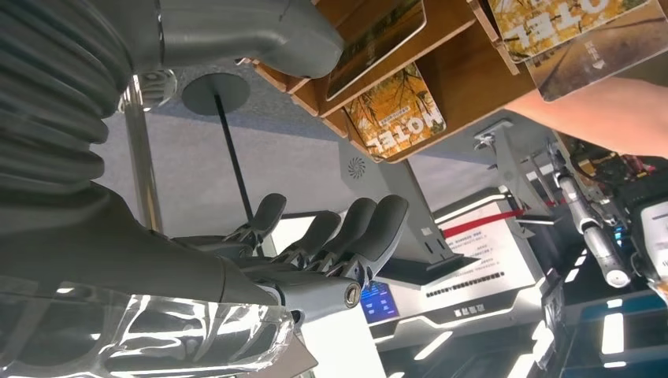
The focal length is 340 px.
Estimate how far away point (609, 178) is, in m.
1.702
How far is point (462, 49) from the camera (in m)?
0.195
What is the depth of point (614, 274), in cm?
164.2
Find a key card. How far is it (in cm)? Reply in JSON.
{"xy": [398, 110], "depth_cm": 20.4}
